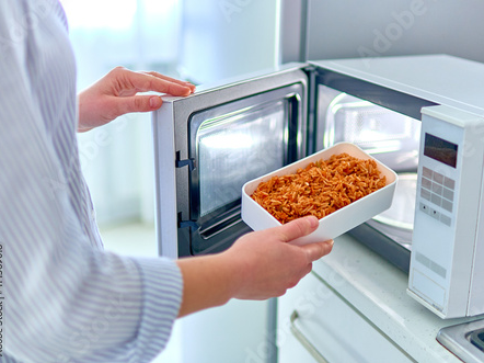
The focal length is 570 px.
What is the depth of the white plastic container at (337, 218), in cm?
90.5
